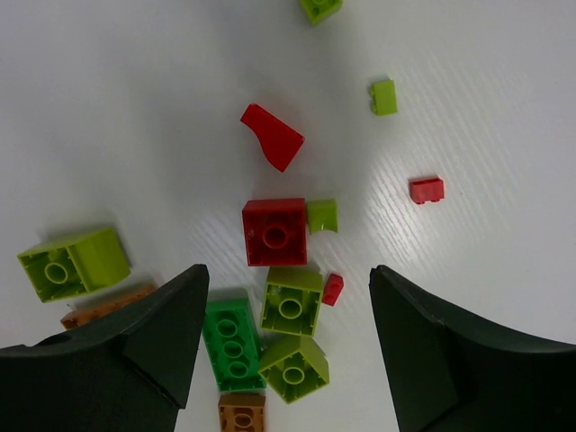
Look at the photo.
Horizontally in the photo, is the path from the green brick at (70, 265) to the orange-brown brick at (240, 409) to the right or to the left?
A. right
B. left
A
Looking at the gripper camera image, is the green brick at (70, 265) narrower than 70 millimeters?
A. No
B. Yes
B
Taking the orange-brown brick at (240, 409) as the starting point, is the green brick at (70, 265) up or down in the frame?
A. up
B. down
A
